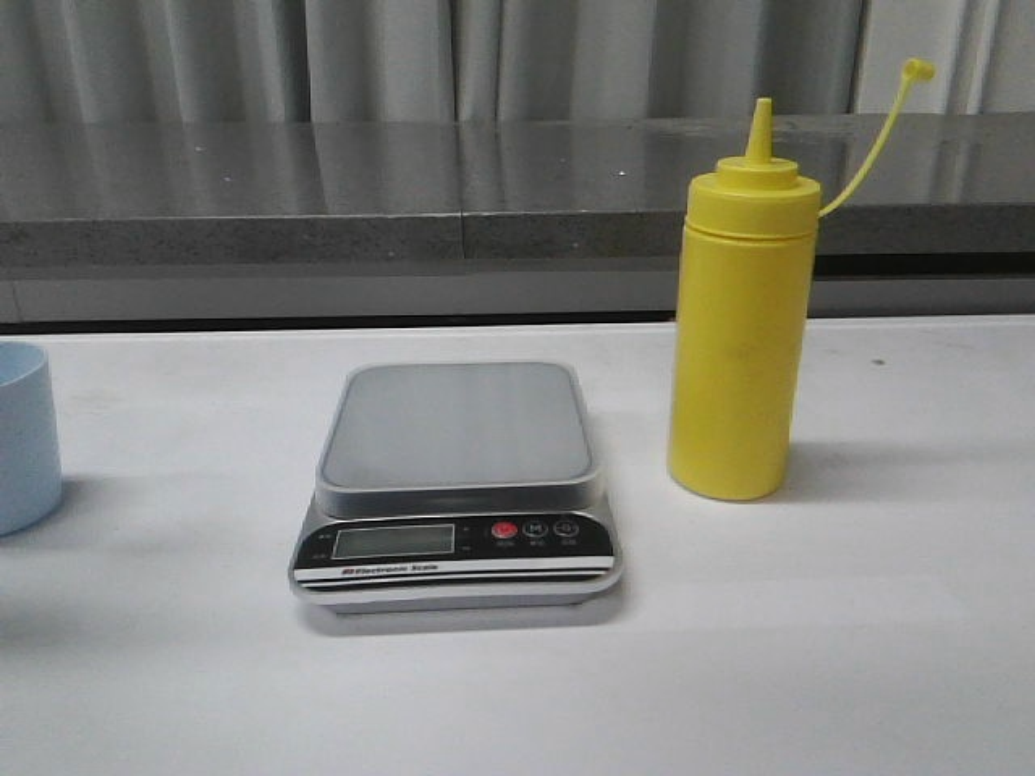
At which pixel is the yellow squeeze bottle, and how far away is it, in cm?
(752, 227), 36.8 cm
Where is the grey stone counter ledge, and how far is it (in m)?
(935, 191), 1.230 m
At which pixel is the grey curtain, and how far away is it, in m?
(63, 62), 1.260 m
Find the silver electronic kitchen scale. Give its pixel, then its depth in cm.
(456, 508), 37.9 cm
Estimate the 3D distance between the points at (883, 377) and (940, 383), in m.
0.035
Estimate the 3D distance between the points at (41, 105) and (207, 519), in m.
1.123
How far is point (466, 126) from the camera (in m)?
1.207
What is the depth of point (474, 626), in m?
0.340
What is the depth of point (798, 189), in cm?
36.8
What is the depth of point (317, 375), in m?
0.573
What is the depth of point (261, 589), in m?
0.364
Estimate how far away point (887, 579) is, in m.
0.361
